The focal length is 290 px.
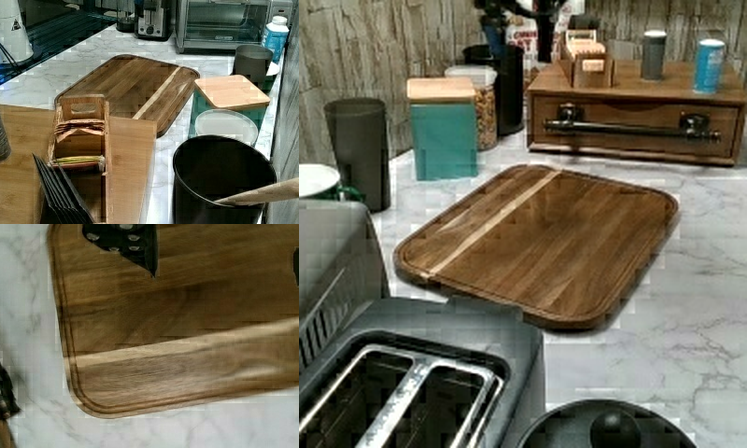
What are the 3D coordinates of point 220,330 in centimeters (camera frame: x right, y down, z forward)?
(9.7, -0.8, 39.2)

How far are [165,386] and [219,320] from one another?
11.8cm

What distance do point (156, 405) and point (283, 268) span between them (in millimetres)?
263

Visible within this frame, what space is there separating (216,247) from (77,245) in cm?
19.8

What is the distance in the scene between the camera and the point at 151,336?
0.393m

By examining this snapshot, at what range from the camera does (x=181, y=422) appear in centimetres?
39.3

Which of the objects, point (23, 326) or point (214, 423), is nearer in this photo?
point (214, 423)

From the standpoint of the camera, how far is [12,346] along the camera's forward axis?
41.3cm

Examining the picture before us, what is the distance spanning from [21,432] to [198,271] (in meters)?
0.326

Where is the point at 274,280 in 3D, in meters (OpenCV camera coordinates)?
(0.177, -0.079, 0.400)

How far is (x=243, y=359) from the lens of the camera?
387 millimetres

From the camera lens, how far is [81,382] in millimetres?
389

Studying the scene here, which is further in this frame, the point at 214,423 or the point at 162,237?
the point at 162,237

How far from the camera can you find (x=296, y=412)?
0.389 meters

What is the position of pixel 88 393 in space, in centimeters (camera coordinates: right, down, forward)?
(-8.0, 7.6, 38.7)

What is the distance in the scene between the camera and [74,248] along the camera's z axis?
0.416 m

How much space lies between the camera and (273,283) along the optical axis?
39.9cm

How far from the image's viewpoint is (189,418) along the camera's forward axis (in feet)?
1.288

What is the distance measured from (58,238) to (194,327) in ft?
0.762

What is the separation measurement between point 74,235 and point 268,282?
28.5cm

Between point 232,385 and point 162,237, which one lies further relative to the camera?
point 162,237
